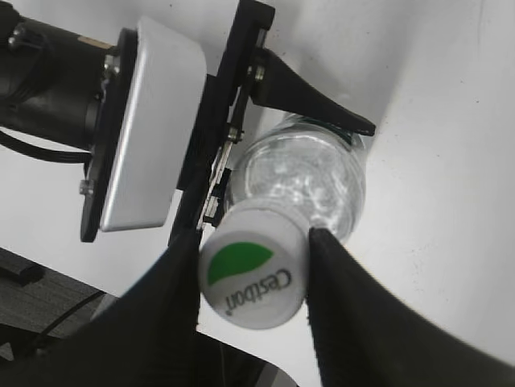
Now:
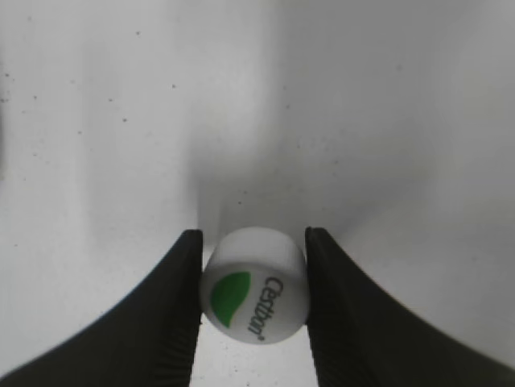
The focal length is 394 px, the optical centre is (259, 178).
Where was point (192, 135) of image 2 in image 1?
[469, 181]
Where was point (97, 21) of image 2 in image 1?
[444, 121]
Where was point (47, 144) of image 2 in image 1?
[391, 167]
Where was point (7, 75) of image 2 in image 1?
[387, 133]
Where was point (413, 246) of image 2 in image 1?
out of view
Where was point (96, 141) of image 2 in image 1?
[417, 172]
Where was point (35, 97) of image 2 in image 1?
[396, 145]
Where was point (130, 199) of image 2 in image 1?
[422, 202]
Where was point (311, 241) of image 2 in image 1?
on the gripper
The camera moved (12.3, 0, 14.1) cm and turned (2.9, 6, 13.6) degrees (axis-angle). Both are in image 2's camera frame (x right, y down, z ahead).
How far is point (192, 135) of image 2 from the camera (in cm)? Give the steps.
In image 1: (469, 181)
Lens distortion: small
With the camera's turn undone = (469, 181) rotated by (-2.9, -6, -13.6) degrees = (416, 158)
Shift in x = 416 - 192 = 224 px
Pixels from centre = 416 - 259 = 157 px
Depth = (focal length * move right - pixels from centre * move ahead) / shift = (394 * 12.3 - 157 * 14.1) / 224 = (4846.2 - 2213.7) / 224 = 2632.5 / 224 = 11.8 cm
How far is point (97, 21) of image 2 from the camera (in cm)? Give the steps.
In image 1: (444, 121)
Lens distortion: small
With the camera's turn undone = (444, 121) rotated by (-2.9, -6, -13.6) degrees = (380, 108)
Shift in x = 380 - 97 = 283 px
Pixels from centre = 380 - 259 = 121 px
Depth = (focal length * move right - pixels from centre * move ahead) / shift = (394 * 12.3 - 121 * 14.1) / 283 = (4846.2 - 1706.1) / 283 = 3140.1 / 283 = 11.1 cm
